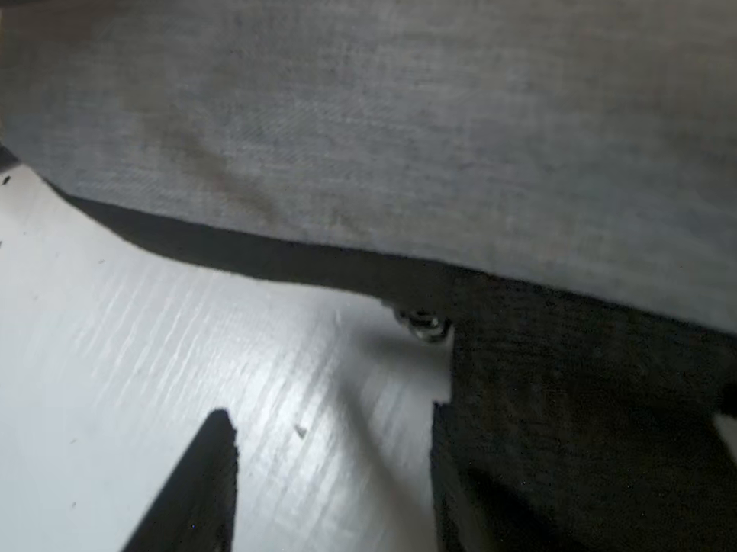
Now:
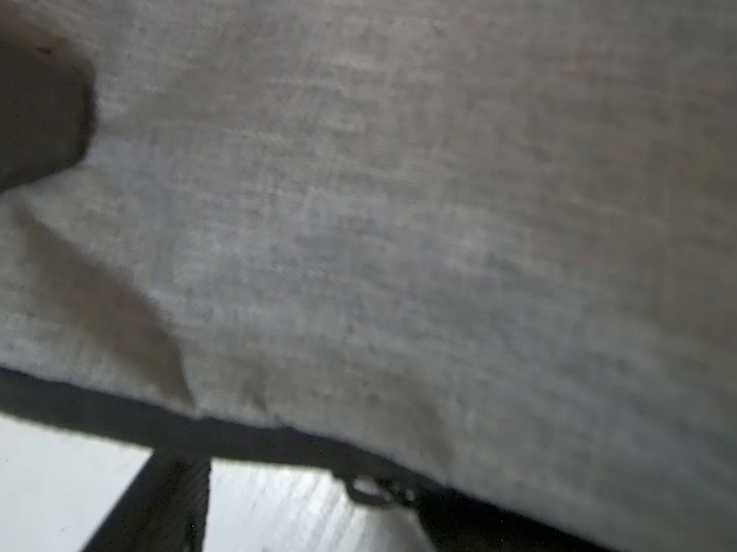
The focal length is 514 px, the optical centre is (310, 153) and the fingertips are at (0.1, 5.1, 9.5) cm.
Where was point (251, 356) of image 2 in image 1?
[334, 189]
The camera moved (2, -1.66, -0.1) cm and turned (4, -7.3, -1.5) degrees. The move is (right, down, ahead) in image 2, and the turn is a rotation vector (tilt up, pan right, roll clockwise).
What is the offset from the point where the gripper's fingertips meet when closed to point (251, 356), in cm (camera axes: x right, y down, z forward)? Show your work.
Match in image 1: (334, 189)
Lens distortion: small
Corrected for the turn = (334, 189) rotated by (-4, 7.3, 1.5) degrees = (399, 228)
Disparity in x = 399 − 251 = 148 px
Pixels from centre = 399 − 310 = 89 px
Depth = (focal length × move right − pixels from centre × move ahead) ÷ disparity = (514 × 2 − 89 × (-0.1)) ÷ 148 = (1028 − (-8.9)) ÷ 148 = 1036.9 ÷ 148 = 7.0 cm
Right of the camera ≈ -0.8 cm
Down from the camera ≈ 2.6 cm
Offset = (right, down, depth) − fingertips = (-0.8, 2.6, 7.0) − (0.1, 5.1, 9.5) = (-0.9, -2.5, -2.5) cm
Between the fingers? no
